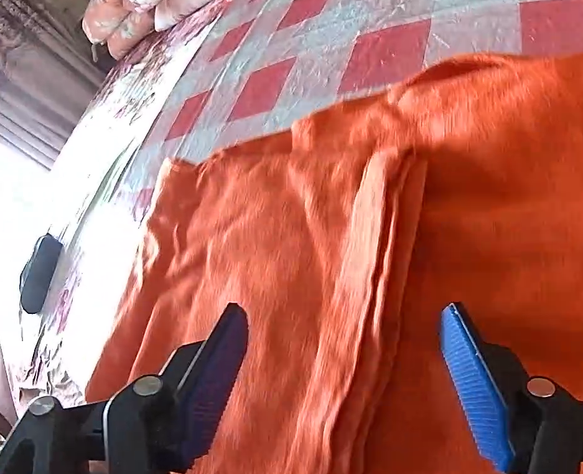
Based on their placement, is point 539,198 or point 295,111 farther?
point 295,111

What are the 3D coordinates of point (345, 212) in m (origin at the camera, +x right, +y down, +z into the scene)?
(0.022, -0.010, 0.156)

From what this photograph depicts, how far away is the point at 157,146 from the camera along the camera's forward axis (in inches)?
15.35

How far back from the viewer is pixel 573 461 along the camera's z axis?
0.05 meters

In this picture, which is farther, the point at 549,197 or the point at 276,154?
the point at 276,154

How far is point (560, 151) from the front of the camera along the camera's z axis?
0.10m

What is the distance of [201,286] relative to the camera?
0.21 meters

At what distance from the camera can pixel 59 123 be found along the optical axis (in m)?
2.30

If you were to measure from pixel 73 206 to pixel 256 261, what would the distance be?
3.633ft

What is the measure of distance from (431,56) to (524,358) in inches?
6.48

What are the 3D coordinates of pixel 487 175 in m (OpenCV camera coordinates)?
(0.069, -0.021, 0.122)

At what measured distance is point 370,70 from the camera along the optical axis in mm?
214

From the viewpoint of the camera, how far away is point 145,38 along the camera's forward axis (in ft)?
5.33

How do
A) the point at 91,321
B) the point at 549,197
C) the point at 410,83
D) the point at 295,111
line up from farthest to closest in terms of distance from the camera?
the point at 91,321 → the point at 295,111 → the point at 410,83 → the point at 549,197

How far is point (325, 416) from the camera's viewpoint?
127 millimetres

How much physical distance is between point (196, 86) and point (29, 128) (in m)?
2.53

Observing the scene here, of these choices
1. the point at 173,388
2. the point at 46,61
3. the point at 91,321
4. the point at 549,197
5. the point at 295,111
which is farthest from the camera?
the point at 46,61

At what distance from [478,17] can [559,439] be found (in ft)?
0.70

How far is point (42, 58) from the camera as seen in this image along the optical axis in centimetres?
207.8

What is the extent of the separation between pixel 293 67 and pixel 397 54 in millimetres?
95

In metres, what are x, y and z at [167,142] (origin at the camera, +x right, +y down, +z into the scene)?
(-0.129, -0.094, 0.373)

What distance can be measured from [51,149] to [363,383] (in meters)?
2.87

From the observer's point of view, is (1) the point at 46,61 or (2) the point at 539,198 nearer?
(2) the point at 539,198
